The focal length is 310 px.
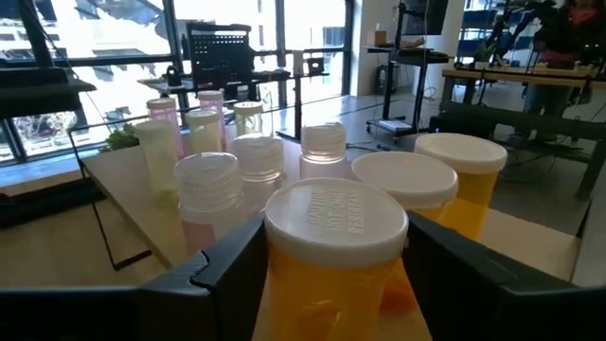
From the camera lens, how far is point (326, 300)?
0.089 meters

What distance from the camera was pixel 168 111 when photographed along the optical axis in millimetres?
294

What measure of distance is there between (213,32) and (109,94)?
5.693 ft

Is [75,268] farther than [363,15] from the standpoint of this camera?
No

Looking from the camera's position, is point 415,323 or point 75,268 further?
point 75,268

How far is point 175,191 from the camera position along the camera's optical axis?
0.235 metres

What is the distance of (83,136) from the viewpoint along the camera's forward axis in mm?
3114

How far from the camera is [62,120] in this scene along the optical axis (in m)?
2.922

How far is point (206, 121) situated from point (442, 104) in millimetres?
2842

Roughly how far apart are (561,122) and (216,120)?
114.08 inches

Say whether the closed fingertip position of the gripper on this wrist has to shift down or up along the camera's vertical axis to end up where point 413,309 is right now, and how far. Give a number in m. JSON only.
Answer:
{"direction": "down", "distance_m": 0.048}

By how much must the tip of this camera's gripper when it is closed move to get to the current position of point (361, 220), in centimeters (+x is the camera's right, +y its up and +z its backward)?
(0.5, 0.4, 1.9)

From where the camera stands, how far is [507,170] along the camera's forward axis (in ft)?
8.825

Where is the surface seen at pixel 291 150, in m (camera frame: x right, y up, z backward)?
(-0.019, 0.024, -0.346)

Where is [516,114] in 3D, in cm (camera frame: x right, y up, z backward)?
(168.0, 46.0, -245.1)

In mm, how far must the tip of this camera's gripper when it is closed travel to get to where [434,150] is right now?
78

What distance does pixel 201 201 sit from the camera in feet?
0.481

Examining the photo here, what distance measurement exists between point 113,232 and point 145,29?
345.3 cm

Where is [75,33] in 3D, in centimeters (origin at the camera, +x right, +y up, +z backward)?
(-218.8, 128.8, -283.8)

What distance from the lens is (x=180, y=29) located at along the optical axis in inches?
132.27

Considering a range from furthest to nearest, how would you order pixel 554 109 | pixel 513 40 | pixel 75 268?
pixel 513 40, pixel 554 109, pixel 75 268

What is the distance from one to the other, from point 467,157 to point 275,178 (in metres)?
0.103

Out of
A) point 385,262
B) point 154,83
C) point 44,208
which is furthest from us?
point 154,83

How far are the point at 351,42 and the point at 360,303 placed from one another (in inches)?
208.51

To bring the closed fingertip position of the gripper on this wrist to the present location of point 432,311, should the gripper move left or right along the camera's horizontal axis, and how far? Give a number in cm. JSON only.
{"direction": "right", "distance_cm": 2.3}

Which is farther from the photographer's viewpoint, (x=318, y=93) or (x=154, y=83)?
(x=318, y=93)

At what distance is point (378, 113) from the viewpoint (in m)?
4.399
